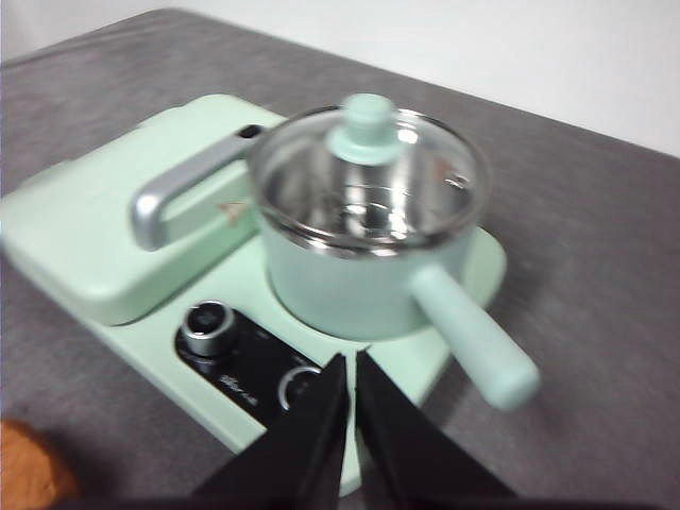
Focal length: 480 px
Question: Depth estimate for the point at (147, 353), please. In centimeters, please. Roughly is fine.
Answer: 32 centimeters

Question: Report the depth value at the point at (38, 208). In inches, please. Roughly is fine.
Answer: 15 inches

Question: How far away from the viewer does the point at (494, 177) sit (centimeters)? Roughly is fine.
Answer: 56 centimeters

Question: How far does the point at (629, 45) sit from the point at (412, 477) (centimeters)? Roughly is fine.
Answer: 65 centimeters

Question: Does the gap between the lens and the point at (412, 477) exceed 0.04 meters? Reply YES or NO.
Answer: YES

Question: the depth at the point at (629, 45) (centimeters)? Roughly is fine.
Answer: 56 centimeters

